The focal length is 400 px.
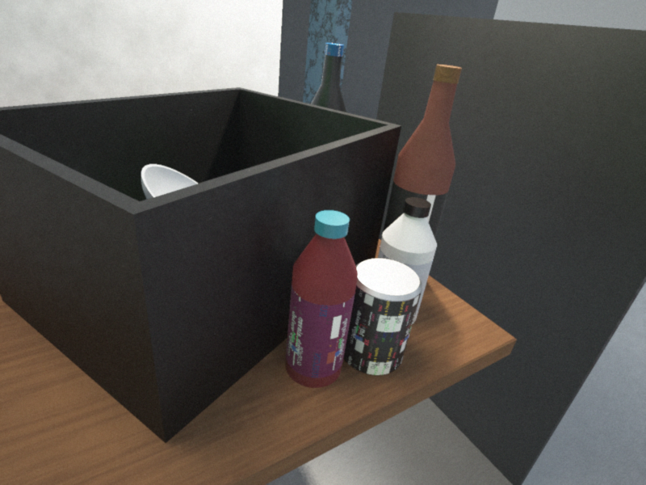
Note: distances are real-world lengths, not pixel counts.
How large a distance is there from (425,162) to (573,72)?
0.446m

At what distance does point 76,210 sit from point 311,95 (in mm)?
1602

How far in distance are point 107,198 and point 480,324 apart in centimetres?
46.9

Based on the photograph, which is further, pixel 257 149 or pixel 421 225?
pixel 257 149

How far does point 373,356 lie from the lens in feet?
1.367

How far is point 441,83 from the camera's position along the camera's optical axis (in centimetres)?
47.4

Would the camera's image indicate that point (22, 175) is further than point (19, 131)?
No

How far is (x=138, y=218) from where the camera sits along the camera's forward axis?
240 mm

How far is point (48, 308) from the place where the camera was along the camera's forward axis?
388mm

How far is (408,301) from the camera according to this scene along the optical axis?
15.20 inches

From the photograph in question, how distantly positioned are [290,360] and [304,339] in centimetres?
4.3

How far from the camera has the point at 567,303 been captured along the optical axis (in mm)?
805

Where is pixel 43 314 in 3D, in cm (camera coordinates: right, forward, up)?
(-28.7, 40.6, -7.4)

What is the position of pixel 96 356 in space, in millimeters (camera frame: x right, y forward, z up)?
(-207, 361, -104)

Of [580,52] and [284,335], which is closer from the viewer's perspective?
[284,335]

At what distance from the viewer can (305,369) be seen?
40.0 cm

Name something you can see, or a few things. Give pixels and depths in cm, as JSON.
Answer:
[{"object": "can", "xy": [381, 316], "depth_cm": 39.1}, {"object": "bottle", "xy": [320, 304], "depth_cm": 35.9}]

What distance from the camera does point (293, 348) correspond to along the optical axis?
1.311 ft
